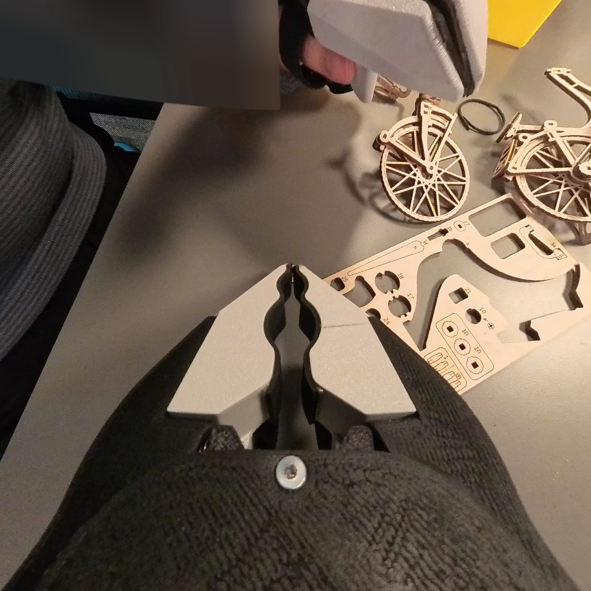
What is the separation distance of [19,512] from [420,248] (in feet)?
0.806

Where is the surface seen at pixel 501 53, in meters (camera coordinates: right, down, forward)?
(0.189, -0.222, 0.237)

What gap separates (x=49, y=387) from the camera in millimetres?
134

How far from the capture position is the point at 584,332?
0.159 m

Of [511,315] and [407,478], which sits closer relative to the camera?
[407,478]

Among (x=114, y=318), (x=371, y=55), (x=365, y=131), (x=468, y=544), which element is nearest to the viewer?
(x=468, y=544)

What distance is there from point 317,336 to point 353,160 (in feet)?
0.514

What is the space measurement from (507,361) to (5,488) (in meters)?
0.258

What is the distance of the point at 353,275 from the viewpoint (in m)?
0.160

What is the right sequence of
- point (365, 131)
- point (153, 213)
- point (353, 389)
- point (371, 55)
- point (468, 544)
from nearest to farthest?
point (468, 544) < point (353, 389) < point (371, 55) < point (153, 213) < point (365, 131)

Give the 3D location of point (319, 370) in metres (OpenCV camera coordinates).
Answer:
(0.007, 0.022, 0.076)

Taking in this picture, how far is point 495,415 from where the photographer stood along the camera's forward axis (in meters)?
0.142

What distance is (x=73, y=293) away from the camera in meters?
0.209

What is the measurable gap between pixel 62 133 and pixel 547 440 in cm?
37.7

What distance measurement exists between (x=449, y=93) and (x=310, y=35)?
6.4 centimetres

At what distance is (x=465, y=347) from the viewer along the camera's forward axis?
0.150 metres

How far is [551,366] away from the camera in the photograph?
0.151 m

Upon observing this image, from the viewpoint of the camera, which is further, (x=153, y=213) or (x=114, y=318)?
(x=153, y=213)

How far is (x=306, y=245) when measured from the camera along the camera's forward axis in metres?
0.168

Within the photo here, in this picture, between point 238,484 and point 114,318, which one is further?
point 114,318

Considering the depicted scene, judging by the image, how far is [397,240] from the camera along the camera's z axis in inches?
6.78

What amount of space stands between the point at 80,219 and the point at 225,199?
13.1 centimetres

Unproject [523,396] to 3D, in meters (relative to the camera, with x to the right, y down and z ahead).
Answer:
(0.125, 0.056, 0.146)
